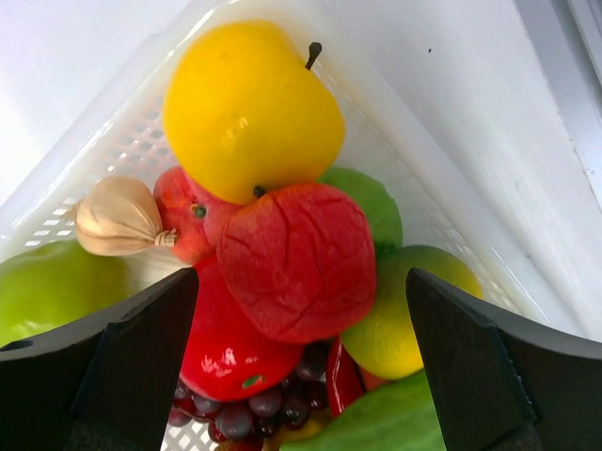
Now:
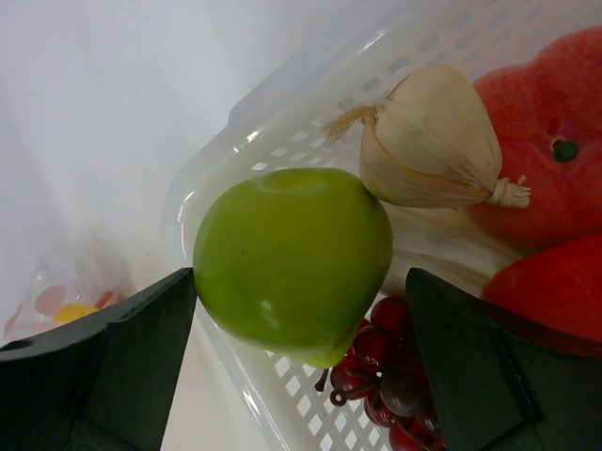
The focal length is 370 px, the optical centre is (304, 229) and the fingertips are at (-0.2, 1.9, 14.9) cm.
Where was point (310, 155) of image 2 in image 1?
[69, 230]
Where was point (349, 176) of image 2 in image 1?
[78, 242]
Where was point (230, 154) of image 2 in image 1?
[2, 239]
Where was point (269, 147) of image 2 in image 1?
[31, 231]
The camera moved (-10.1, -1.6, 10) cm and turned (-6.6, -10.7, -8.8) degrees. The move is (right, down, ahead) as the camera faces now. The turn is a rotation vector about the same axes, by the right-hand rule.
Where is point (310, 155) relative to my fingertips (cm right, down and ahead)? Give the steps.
Same point in image 1: (69, 230)
Lens distortion: small
With the camera's turn undone = (69, 230) rotated by (6.6, 10.7, 8.8) degrees = (160, 161)
Shift in x = 160 - 310 = -150 px
Pixels from centre = 160 - 304 = -144 px
Depth = (focal length * move right - pixels from centre * move ahead) / shift = (370 * (-10.1) - (-144) * 10) / (-150) = (-3737 - (-1440)) / (-150) = -2297 / (-150) = 15.3 cm
Right of the camera = (x - centre x) * depth / focal length = (310 - 304) * 15.3 / 370 = 0.2 cm
Down from the camera = (y - centre y) * depth / focal length = (155 - 229) * 15.3 / 370 = -3.1 cm
Offset = (right, down, depth) - fingertips = (0.2, -3.1, 15.3) - (-0.2, 1.9, 14.9) = (0.4, -5.0, 0.4) cm
Between the fingers? no
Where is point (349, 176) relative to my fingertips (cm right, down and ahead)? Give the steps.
Same point in image 1: (78, 242)
Lens distortion: small
With the camera's turn undone = (78, 242) rotated by (6.6, 10.7, 8.8) degrees = (166, 173)
Shift in x = 166 - 349 = -183 px
Pixels from centre = 166 - 304 = -138 px
Depth = (focal length * move right - pixels from centre * move ahead) / shift = (370 * (-10.1) - (-138) * 10) / (-183) = (-3737 - (-1380)) / (-183) = -2357 / (-183) = 12.9 cm
Right of the camera = (x - centre x) * depth / focal length = (349 - 304) * 12.9 / 370 = 1.6 cm
Down from the camera = (y - centre y) * depth / focal length = (176 - 229) * 12.9 / 370 = -1.8 cm
Offset = (right, down, depth) - fingertips = (1.6, -1.8, 12.9) - (-0.2, 1.9, 14.9) = (1.8, -3.7, -2.0) cm
Between the fingers? no
